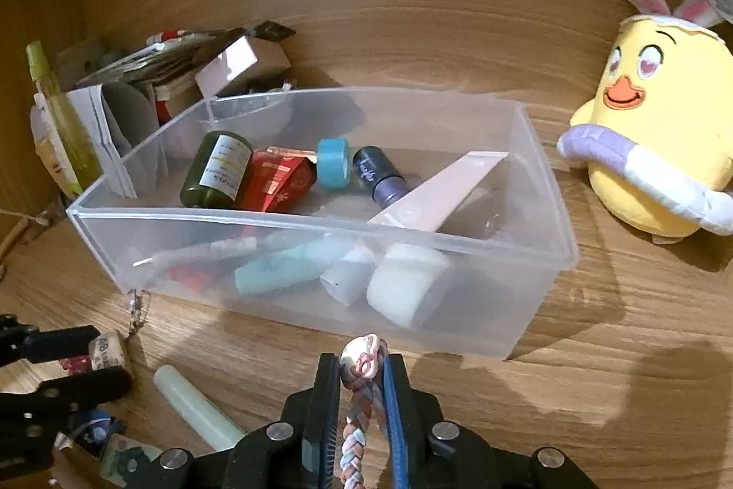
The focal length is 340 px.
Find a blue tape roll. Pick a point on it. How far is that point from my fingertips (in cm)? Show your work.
Where the fingertips would meet: pixel (359, 376), depth ≈ 12.9 cm
Blue tape roll: pixel (333, 153), depth ≈ 23.0 cm
Ahead = object depth - fingertip depth = 23.0 - 12.9 = 10.1 cm
Right of the fingertips ≈ -1.7 cm
Down from the fingertips ≈ -12.6 cm
Distance = √(ahead² + right² + down²) = √(10.1² + (-1.7)² + (-12.6)²) = 16.2 cm
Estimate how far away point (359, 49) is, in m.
0.291
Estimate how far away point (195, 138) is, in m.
0.250
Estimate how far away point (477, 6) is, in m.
0.224
